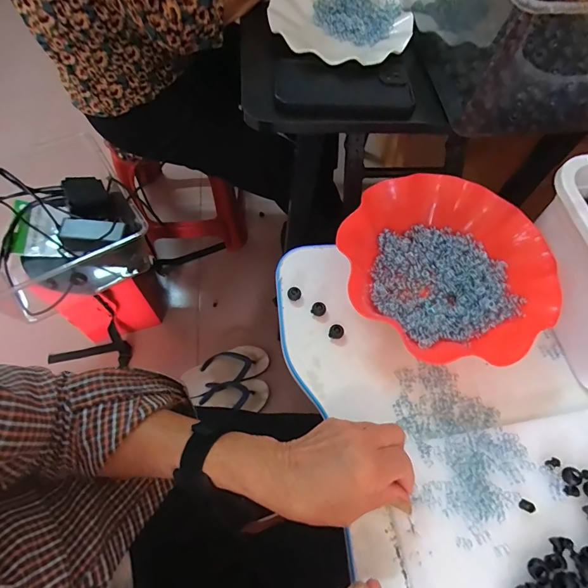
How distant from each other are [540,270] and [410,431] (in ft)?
0.728

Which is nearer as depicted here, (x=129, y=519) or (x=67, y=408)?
(x=67, y=408)

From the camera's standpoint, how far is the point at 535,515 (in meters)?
0.330

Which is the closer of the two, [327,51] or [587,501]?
[587,501]

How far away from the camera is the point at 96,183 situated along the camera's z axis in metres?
0.821

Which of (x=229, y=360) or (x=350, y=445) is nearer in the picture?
(x=350, y=445)

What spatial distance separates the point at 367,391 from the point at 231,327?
2.487 ft

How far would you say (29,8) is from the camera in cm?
57.0

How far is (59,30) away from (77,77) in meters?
0.094

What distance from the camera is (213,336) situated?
1079 mm

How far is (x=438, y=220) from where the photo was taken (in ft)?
1.517

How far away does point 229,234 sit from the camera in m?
1.173

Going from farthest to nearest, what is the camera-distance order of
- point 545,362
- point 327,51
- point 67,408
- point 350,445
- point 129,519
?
point 327,51 > point 545,362 > point 129,519 > point 67,408 > point 350,445

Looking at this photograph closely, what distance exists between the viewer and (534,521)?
0.327 m

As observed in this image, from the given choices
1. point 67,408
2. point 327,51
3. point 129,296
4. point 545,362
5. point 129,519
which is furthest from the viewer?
point 129,296

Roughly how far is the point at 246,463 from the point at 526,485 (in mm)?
259

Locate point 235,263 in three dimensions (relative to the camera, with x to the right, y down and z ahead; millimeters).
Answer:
(-188, -99, 1192)

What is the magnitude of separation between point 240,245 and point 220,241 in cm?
6.7

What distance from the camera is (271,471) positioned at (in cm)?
29.2

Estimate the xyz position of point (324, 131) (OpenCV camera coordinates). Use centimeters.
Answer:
(3.7, -19.7, 45.1)

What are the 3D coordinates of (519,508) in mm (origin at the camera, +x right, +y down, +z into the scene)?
(202, 192, 332)

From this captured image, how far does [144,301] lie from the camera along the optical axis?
1.038 metres

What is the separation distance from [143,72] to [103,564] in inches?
28.29
